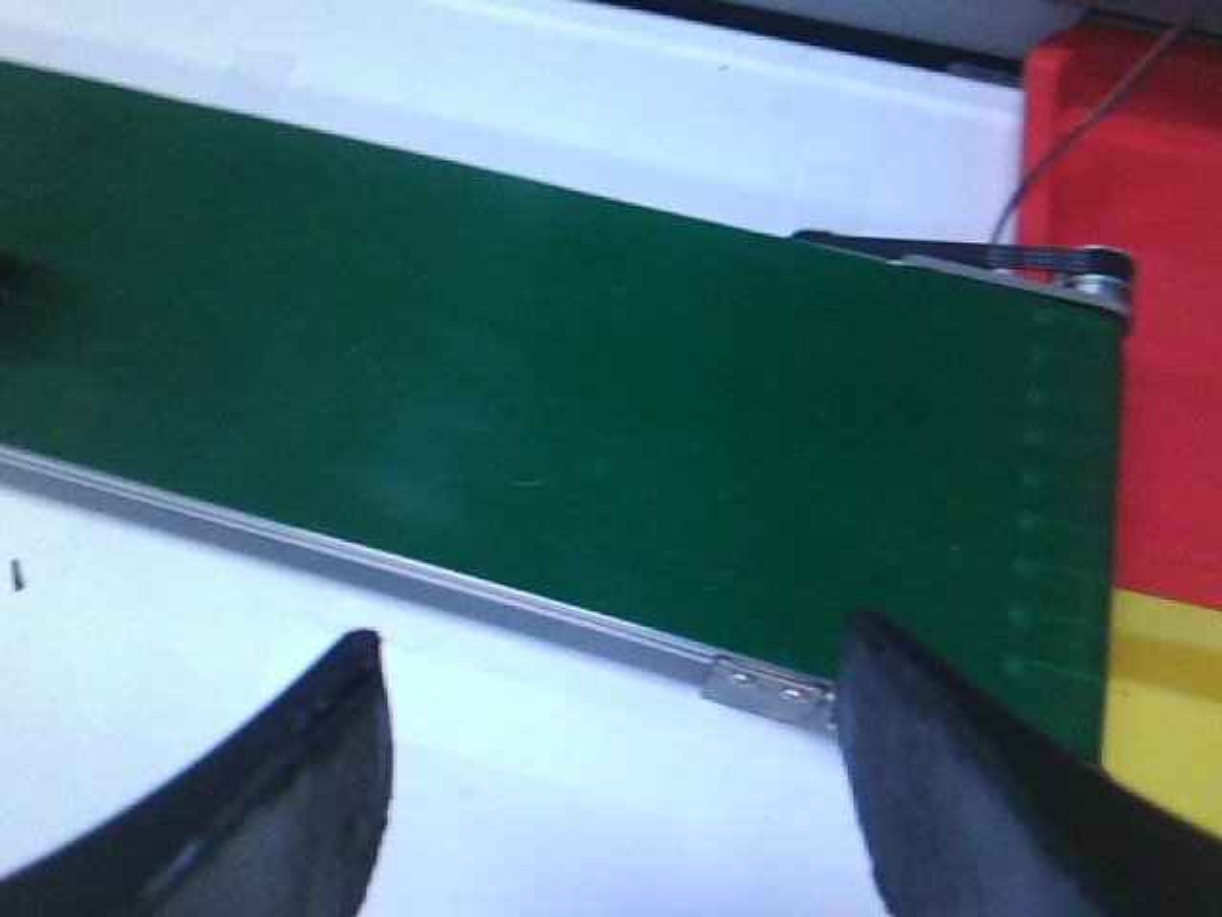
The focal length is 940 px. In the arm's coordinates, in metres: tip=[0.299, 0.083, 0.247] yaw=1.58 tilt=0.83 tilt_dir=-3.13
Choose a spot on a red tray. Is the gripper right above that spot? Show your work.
Red tray: at (1194, 363)
Spot straight below the gripper: (630, 837)
Offset right in the picture ≈ 0.239 m
Offset up in the picture ≈ 0.178 m
Picture right, in the arm's axes = (cos(yaw), sin(yaw)) = (cos(1.58), sin(1.58)) = (-0.009, 1.000)
Picture up, in the arm's axes = (-sin(yaw), cos(yaw)) = (-1.000, -0.009)
Move = offset right × picture right + offset up × picture up = 0.239 × (-0.009, 1.000) + 0.178 × (-1.000, -0.009) = (-0.180, 0.237) m
New position = tip + move = (0.299, 0.083) + (-0.180, 0.237) = (0.119, 0.320) m
Distance to move = √((-0.180)² + 0.237²) = 0.298 m
Lined up (within 0.02 m)? 0.298 ≥ 0.02, so no
